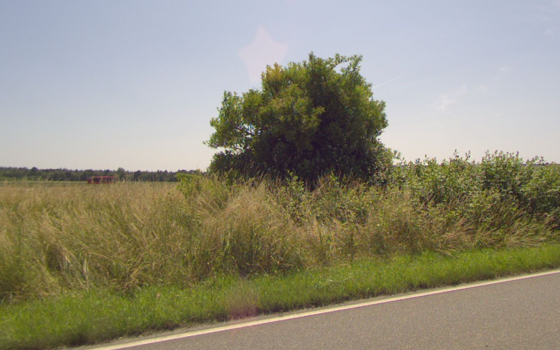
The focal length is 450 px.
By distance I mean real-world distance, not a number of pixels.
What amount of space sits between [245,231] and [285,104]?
23.4ft

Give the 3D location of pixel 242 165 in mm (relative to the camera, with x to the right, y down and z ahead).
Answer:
(-1323, -330, 15946)

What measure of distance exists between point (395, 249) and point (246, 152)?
8.50 m

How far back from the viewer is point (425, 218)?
10.1m

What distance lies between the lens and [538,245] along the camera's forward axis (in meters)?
10.4

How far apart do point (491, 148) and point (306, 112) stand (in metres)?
5.92

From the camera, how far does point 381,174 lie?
48.0 feet

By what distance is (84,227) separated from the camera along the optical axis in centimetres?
742

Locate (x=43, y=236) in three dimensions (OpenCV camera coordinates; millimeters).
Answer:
(-3664, 920, 6894)

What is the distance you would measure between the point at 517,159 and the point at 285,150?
303 inches

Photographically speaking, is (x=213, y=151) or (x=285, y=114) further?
(x=213, y=151)

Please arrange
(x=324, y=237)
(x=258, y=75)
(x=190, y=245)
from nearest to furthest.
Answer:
1. (x=190, y=245)
2. (x=324, y=237)
3. (x=258, y=75)

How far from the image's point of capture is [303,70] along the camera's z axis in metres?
15.5

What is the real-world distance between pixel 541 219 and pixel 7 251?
494 inches

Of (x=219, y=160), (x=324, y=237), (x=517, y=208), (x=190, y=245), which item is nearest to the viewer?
(x=190, y=245)

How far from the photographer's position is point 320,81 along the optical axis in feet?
49.5

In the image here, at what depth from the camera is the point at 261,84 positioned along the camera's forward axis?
17.2 metres

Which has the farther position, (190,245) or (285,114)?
(285,114)

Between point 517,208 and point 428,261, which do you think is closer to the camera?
point 428,261

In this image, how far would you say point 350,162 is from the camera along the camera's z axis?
47.5ft

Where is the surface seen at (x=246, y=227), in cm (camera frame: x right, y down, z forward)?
(-59, 88, 787)

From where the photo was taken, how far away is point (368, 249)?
9.16 m

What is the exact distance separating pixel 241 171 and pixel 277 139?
162 centimetres
